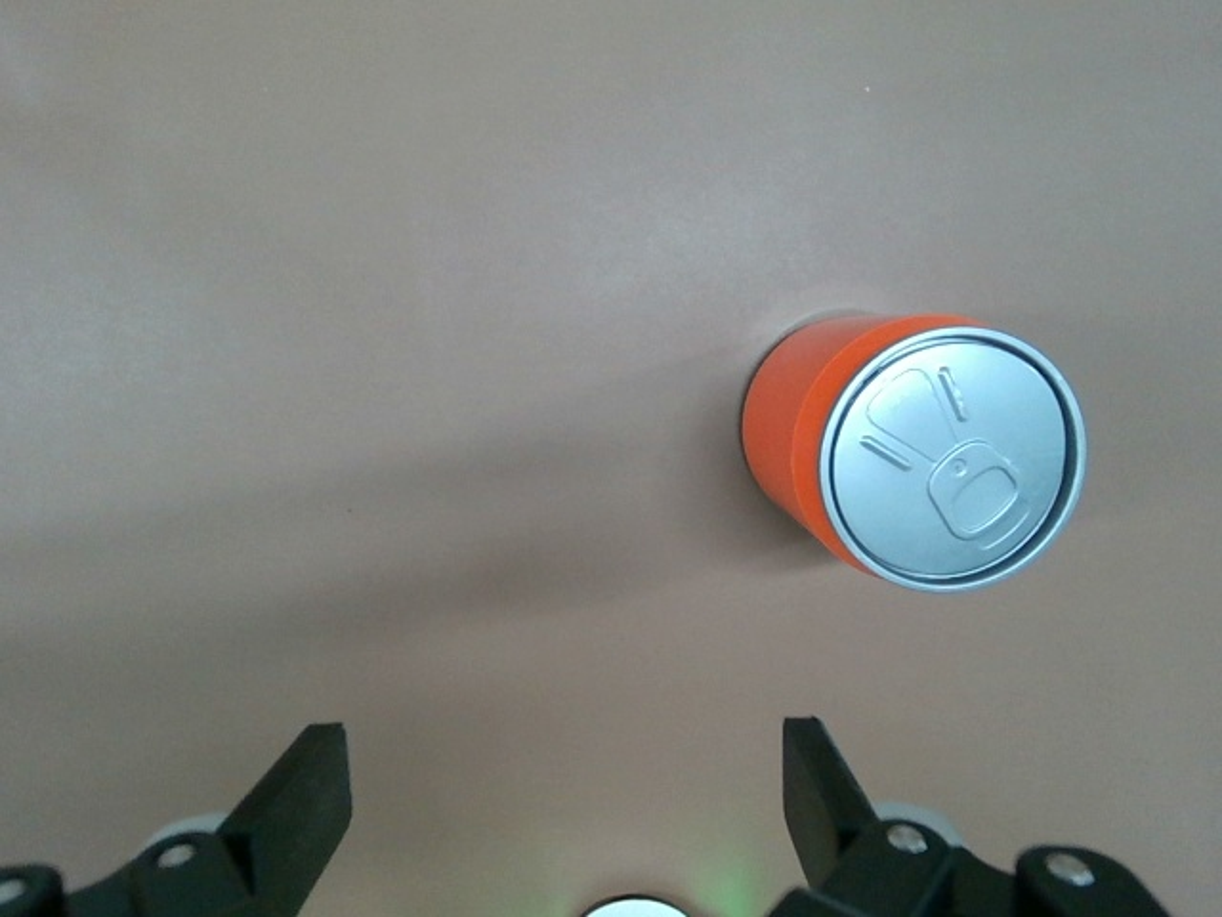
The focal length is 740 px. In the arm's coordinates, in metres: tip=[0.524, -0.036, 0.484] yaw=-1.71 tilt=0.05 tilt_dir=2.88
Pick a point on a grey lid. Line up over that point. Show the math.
Grey lid: at (951, 459)
Spot straight below the gripper: (600, 440)
Error right in the picture: about 0.218 m
Error up in the picture: about 0.009 m (as if seen from straight overhead; perspective puts the point's pixel below the landing spot)
Picture right, in the arm's axes = (cos(yaw), sin(yaw)) = (cos(-1.71), sin(-1.71)) = (-0.139, -0.990)
Picture up, in the arm's axes = (-sin(yaw), cos(yaw)) = (0.990, -0.139)
Move = error right * picture right + error up * picture up = 0.218 * (-0.139, -0.990) + 0.009 * (0.990, -0.139) = (-0.021, -0.217) m
New position = tip + move = (0.524, -0.036) + (-0.021, -0.217) = (0.503, -0.253) m
Distance to move = sqrt((-0.021)^2 + (-0.217)^2) = 0.218 m
Lined up already (within 0.02 m)? 0.218 >= 0.02, so no
